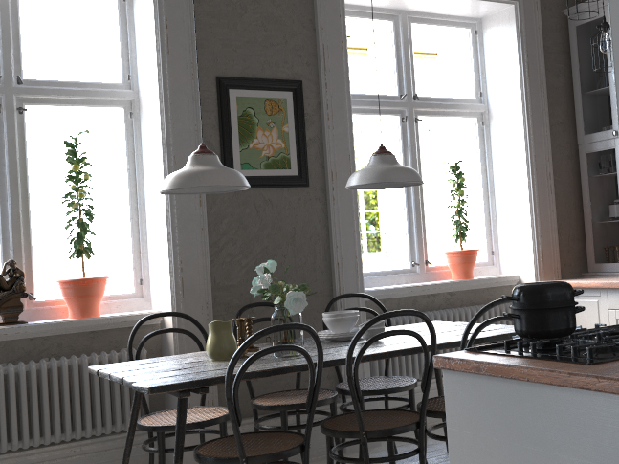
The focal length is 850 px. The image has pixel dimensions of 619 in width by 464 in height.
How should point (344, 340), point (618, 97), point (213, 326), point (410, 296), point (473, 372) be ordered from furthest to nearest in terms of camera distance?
point (410, 296) > point (344, 340) > point (213, 326) > point (473, 372) > point (618, 97)

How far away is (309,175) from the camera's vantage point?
16.2ft

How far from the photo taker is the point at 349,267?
16.3 ft

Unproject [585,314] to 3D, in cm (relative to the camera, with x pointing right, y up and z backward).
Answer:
(175, -52, -523)

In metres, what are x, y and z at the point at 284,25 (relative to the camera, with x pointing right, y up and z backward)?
(-0.14, 1.19, -4.90)

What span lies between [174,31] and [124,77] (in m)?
0.48

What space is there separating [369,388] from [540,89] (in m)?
2.59

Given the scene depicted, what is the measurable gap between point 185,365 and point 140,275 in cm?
136

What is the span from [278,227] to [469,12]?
2.24 metres

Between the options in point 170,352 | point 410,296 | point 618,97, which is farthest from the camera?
point 410,296

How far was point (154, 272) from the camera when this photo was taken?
4761 mm

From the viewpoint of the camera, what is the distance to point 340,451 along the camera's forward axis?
4.24m

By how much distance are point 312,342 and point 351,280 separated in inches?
35.4

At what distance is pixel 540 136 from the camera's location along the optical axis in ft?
18.7

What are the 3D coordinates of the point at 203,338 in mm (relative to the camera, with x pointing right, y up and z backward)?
(-554, -559, -4562)

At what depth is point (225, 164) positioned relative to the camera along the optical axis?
15.4 feet

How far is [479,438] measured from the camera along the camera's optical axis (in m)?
2.18

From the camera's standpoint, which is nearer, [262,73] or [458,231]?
[262,73]

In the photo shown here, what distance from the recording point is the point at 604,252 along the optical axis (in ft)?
18.6

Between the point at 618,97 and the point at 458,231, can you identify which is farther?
the point at 458,231

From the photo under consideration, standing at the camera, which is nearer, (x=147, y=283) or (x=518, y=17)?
(x=147, y=283)

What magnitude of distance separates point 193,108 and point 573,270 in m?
2.90

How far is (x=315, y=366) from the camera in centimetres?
339
